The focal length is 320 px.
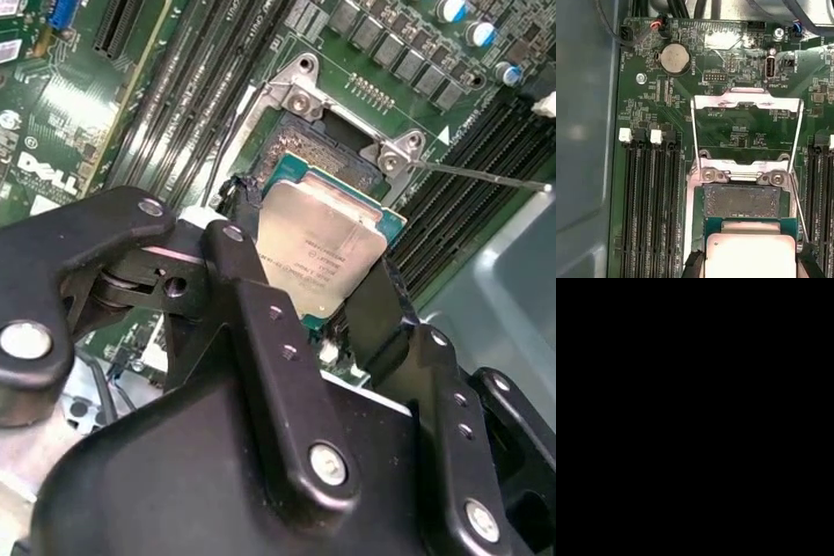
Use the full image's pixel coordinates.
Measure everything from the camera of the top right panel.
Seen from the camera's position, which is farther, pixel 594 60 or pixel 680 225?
pixel 680 225

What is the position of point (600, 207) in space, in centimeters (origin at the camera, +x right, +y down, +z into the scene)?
(-6.2, 4.6, 21.8)

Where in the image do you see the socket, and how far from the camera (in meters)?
[737, 194], 0.214 meters

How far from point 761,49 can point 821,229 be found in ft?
0.43

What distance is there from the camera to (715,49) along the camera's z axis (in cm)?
22.0

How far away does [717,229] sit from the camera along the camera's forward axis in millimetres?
155

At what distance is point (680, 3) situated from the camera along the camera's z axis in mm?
235

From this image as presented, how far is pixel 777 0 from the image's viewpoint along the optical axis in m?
0.23

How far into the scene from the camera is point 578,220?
191mm

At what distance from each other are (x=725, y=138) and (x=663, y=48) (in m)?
0.08

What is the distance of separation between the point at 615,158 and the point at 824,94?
152 millimetres

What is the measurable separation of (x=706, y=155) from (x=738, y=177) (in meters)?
0.03

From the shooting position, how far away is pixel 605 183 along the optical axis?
222mm

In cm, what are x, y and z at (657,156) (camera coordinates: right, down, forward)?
(-2.5, 1.2, 22.0)

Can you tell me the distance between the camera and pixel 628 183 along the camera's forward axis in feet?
0.73

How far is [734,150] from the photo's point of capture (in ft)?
0.71

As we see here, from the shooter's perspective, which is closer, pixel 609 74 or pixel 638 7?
pixel 609 74

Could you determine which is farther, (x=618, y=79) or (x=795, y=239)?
(x=618, y=79)
